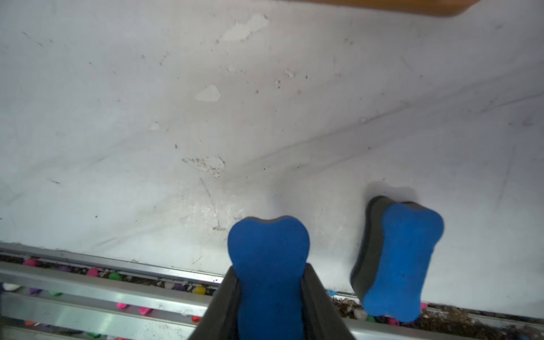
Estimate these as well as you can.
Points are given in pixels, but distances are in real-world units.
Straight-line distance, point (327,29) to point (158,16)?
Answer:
4.6 inches
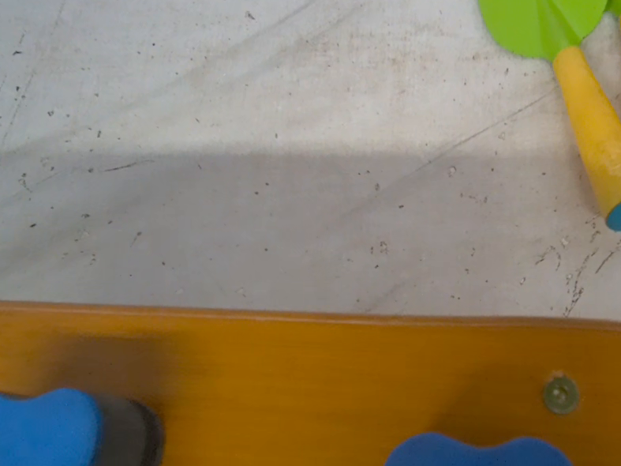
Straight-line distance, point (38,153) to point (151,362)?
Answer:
11.1 inches
